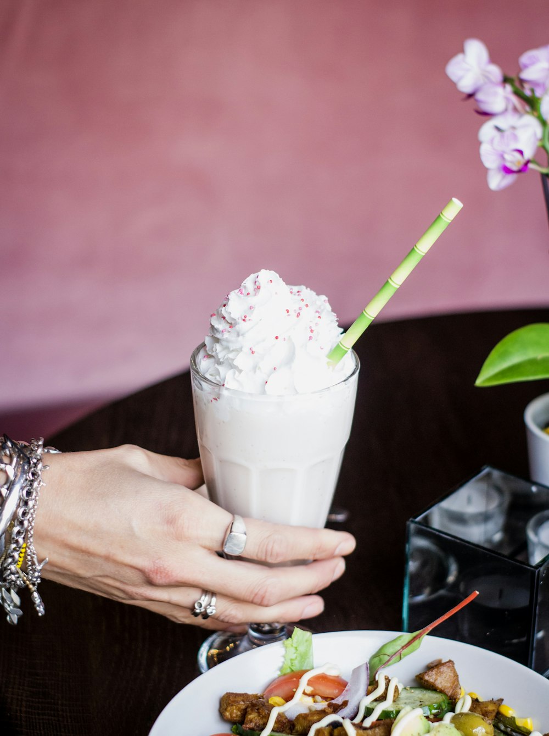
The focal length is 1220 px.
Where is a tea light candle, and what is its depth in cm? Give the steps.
Pixel: (472, 513)
Edges: (431, 519), (505, 508)
Span in pixels = √((505 − 431)² + (519 − 508)²) = 75 px
Real span ≈ 4.2 cm
Depth = focal length × real span / span in pixels = 1220 × 4.2 / 75 = 68.3 cm
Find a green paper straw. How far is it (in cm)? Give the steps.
Pixel: (394, 280)
Edges: (329, 364), (459, 201)
Span in pixels = √((459 − 329)² + (364 − 201)²) = 208 px
Real span ≈ 10.6 cm
Depth = focal length × real span / span in pixels = 1220 × 10.6 / 208 = 62.2 cm
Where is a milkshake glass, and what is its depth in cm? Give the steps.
Pixel: (272, 452)
Edges: (252, 644), (279, 397)
Span in pixels = √((279 − 252)² + (644 − 397)²) = 248 px
Real span ≈ 13.5 cm
Depth = focal length × real span / span in pixels = 1220 × 13.5 / 248 = 66.4 cm
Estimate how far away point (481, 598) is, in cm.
62.7
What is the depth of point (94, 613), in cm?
67.4
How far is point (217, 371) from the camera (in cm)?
64.6
